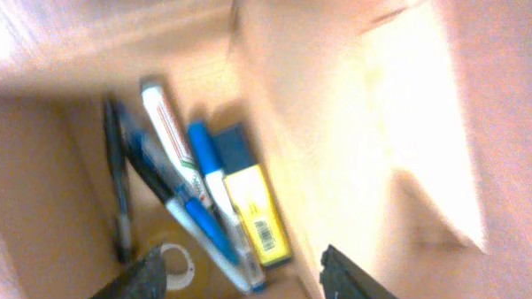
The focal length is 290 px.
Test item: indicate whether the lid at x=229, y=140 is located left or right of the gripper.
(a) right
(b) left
b
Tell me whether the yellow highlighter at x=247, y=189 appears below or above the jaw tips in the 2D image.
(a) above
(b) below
a
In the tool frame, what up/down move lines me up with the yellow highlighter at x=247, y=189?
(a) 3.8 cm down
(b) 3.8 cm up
a
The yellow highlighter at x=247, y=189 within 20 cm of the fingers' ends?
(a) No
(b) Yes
b
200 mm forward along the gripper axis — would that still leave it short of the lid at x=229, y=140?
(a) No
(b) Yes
a
